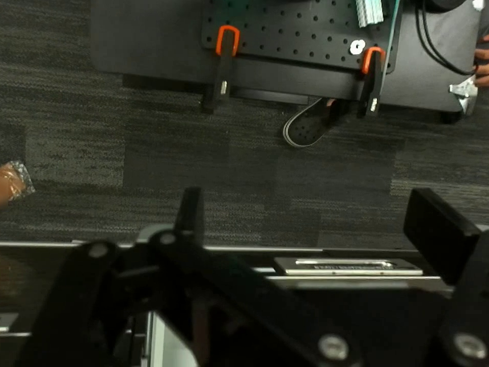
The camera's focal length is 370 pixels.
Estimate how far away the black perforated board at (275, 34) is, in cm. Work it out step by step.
Actual size ~ 30.3 cm
Endpoints: (201, 34), (388, 34)
Size in pixels = 388 - 201 = 187 px
Depth = focal length * actual size / size in pixels = 370 * 30.3 / 187 = 60.0 cm
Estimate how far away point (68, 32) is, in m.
1.20
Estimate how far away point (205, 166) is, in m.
1.38
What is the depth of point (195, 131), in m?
1.35
